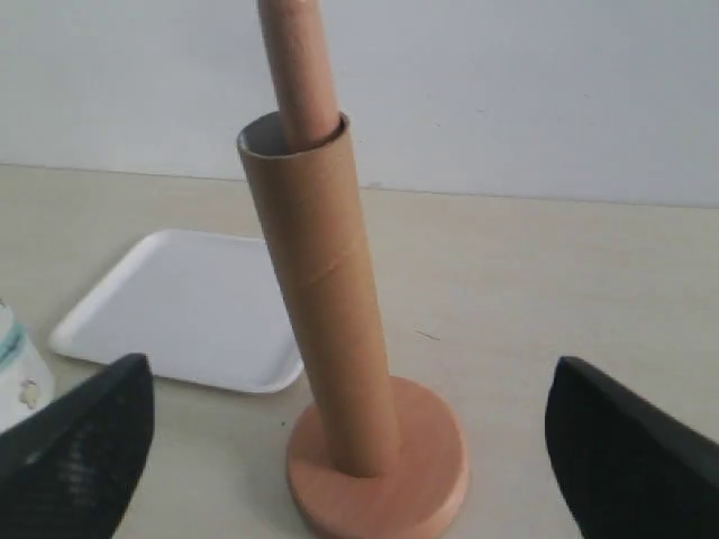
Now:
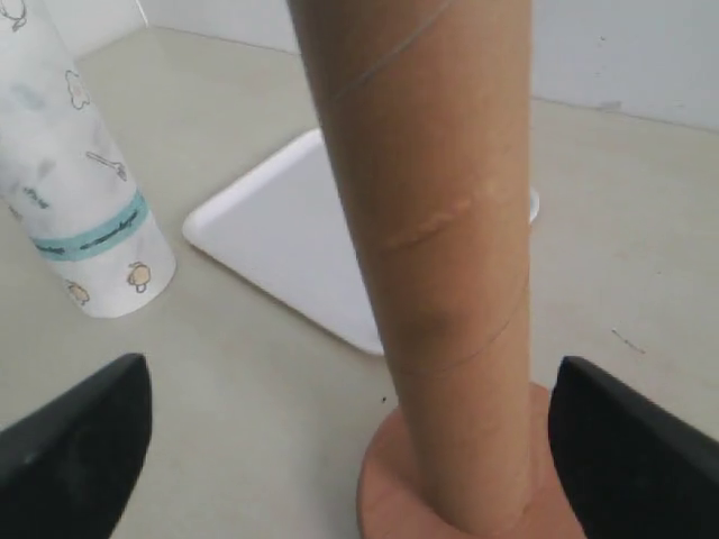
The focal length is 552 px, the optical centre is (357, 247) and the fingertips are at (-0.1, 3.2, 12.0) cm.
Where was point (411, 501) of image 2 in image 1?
[330, 473]
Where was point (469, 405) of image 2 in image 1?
[361, 371]
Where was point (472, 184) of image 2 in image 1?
[348, 242]
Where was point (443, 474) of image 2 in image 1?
[352, 431]
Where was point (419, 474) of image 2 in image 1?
[330, 450]
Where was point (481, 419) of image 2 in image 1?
[368, 380]
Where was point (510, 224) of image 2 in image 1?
[365, 260]
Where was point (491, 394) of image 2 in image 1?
[370, 362]
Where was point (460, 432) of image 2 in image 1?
[358, 393]
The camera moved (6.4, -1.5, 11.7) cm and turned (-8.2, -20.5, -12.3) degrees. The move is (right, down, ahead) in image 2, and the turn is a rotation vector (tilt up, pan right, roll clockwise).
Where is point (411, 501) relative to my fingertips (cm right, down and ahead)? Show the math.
In image 1: (330, 473)
Lens distortion: small
With the camera's turn undone = (330, 473) rotated by (8.2, 20.5, 12.3) degrees = (489, 401)
Parallax in y = 401 − 501 = -100 px
Pixels from centre = 401 − 247 = 154 px
Depth = (focal length × move down − pixels from centre × move ahead) / parallax = (552 × (-1.5) − 154 × 11.7) / (-100) = (-828 − 1801.8) / (-100) = -2629.8 / (-100) = 26.3 cm
Right of the camera = (x − centre x) × depth / focal length = (411 − 357) × 26.3 / 552 = 2.6 cm
Down from the camera = (y − centre y) × depth / focal length = (501 − 247) × 26.3 / 552 = 12.1 cm
Offset = (right, down, depth) − fingertips = (2.6, 12.1, 26.3) − (-0.1, 3.2, 12.0) = (2.7, 8.9, 14.3) cm
Would closing now pinch that exact spot? no
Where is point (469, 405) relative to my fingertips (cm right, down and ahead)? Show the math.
In image 1: (361, 371)
Lens distortion: small
With the camera's turn undone = (361, 371) rotated by (8.2, 20.5, 12.3) degrees = (544, 315)
Parallax in y = 315 − 405 = -90 px
Pixels from centre = 315 − 247 = 68 px
Depth = (focal length × move down − pixels from centre × move ahead) / parallax = (552 × (-1.5) − 68 × 11.7) / (-90) = (-828 − 795.6) / (-90) = -1623.6 / (-90) = 18.0 cm
Right of the camera = (x − centre x) × depth / focal length = (469 − 357) × 18.0 / 552 = 3.7 cm
Down from the camera = (y − centre y) × depth / focal length = (405 − 247) × 18.0 / 552 = 5.2 cm
Offset = (right, down, depth) − fingertips = (3.7, 5.2, 18.0) − (-0.1, 3.2, 12.0) = (3.8, 2.0, 6.0) cm
Would closing now pinch that exact spot? no
